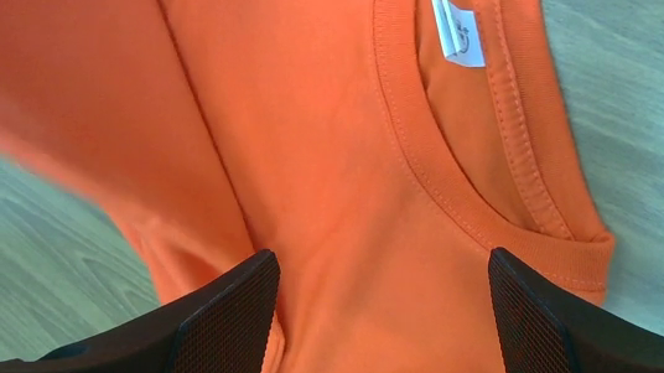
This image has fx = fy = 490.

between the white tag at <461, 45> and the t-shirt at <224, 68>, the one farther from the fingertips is the t-shirt.
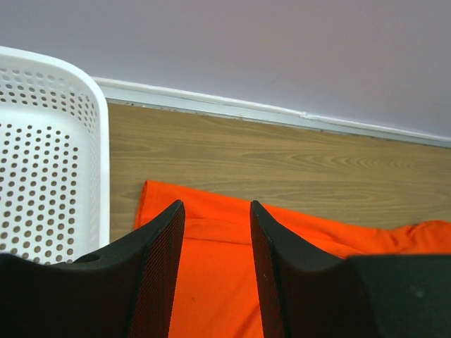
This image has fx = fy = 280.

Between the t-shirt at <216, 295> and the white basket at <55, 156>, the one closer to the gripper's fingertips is the t-shirt.
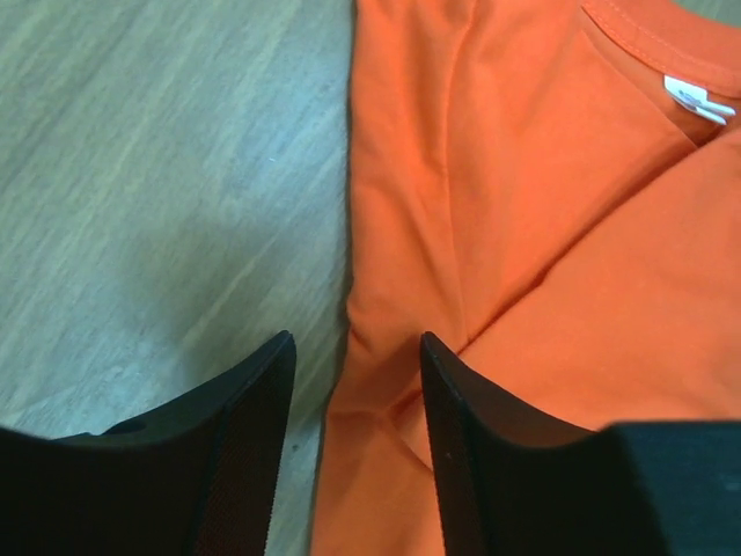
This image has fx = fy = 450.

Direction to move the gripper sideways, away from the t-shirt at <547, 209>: left.
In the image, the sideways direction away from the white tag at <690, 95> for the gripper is left.
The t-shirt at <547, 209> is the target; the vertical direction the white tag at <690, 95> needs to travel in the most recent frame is down.
